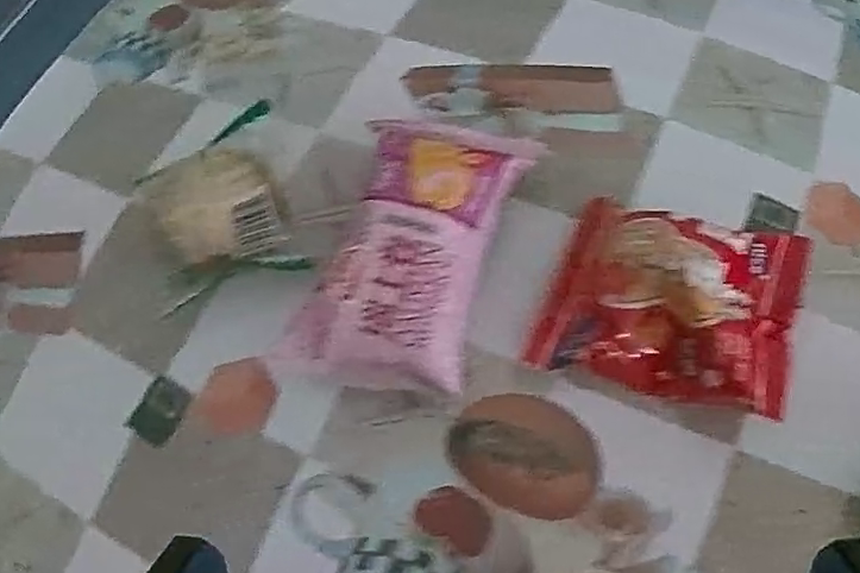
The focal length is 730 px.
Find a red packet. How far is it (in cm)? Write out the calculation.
Location: (684, 310)
Endpoints: (552, 283), (790, 328)
Size in pixels = sqrt((790 - 552)^2 + (328 - 283)^2) = 242 px
Physical size ≈ 8.2 cm
Depth = focal length * physical size / size in pixels = 730 * 8.2 / 242 = 24.7 cm
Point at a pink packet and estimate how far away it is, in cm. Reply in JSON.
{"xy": [387, 315], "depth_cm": 22.5}
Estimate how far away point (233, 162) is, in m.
0.264
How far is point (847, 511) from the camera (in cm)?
22.9
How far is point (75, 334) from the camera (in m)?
0.259
